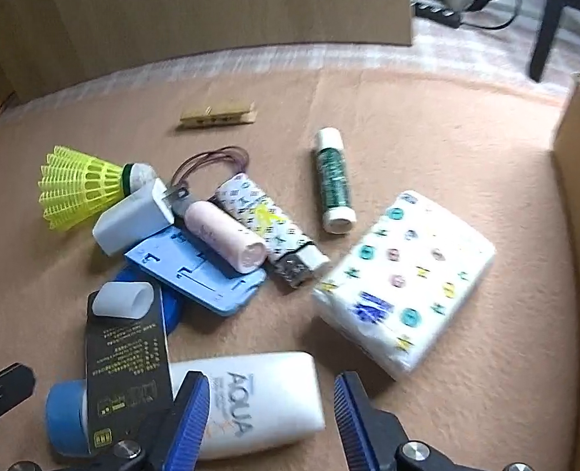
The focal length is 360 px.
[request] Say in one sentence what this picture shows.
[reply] An assortment of small household items lies on a brown surface, with the dark tips of a gripper at the bottom edge.
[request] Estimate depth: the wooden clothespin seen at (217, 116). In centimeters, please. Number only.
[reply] 25.9
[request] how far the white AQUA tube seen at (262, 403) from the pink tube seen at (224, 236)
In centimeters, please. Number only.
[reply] 8.5
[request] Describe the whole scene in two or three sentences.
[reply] Various small objects are spread and partly piled on a brown, cardboard-like surface, including a shuttlecock, a clothespin, small tubes, a patterned packet and a white bottle with a blue cap. A black rectangular item rests across the bottle, and dark gripper fingers reach in from the bottom. Brown cardboard-like panels stand along the back and the right side.
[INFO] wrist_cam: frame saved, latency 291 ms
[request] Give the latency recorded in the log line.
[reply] 291 ms
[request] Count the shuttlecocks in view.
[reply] There is one shuttlecock.
